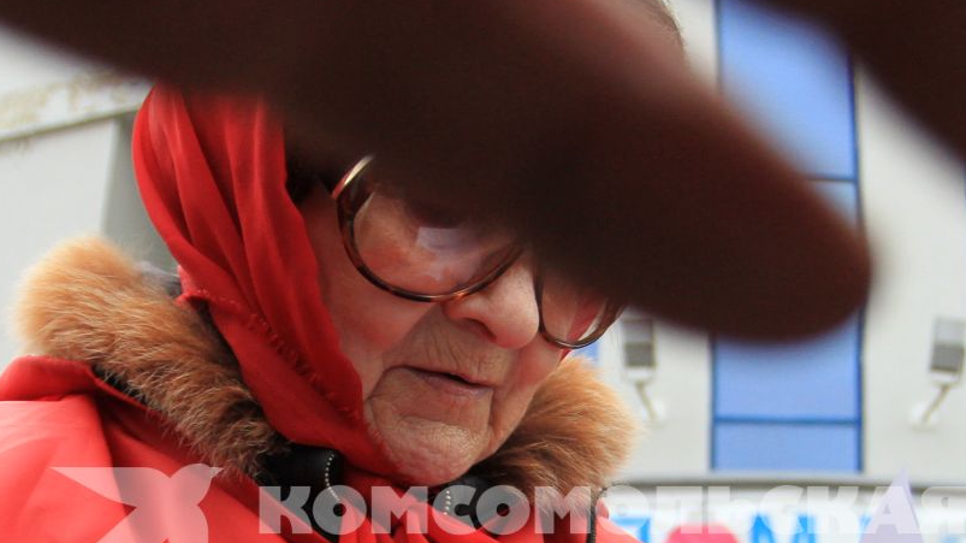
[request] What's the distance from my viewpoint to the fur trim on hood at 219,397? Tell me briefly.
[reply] Roughly 72.5 centimeters.
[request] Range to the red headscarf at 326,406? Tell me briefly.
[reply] It's 73.7 centimeters away.
